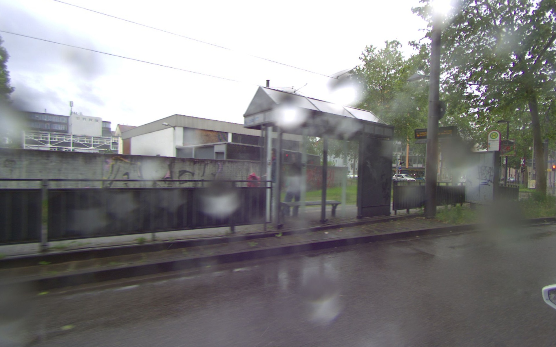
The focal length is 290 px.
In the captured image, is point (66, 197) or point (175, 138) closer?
point (66, 197)

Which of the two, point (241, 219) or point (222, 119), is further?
point (222, 119)

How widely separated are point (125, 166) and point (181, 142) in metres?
8.15

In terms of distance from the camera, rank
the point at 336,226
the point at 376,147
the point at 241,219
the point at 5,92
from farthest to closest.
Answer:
the point at 5,92 > the point at 376,147 > the point at 336,226 > the point at 241,219

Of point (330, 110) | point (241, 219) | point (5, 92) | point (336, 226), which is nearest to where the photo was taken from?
point (241, 219)

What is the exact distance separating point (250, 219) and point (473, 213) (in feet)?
25.3

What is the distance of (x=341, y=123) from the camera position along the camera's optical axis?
719 cm

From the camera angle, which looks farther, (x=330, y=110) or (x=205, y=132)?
(x=205, y=132)

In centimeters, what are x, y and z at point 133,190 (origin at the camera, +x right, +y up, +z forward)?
(-654, -63, 1274)

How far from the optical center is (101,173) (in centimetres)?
1203

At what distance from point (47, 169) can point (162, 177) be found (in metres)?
4.25

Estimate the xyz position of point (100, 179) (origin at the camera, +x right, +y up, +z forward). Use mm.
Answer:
(-7514, -153, 11963)

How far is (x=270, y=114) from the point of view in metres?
6.28

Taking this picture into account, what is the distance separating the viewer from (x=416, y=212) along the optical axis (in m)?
9.27

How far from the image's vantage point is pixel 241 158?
53.1 feet

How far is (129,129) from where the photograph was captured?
92.8 feet

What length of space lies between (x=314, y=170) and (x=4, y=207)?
1844 cm

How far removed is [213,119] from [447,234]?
58.8 feet

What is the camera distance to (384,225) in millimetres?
7464

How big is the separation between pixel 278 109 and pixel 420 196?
21.2 ft

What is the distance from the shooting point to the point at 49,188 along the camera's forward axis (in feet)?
36.3

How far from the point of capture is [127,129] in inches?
1139

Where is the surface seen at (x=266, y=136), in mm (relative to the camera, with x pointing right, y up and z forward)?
(-303, 843, 6369)
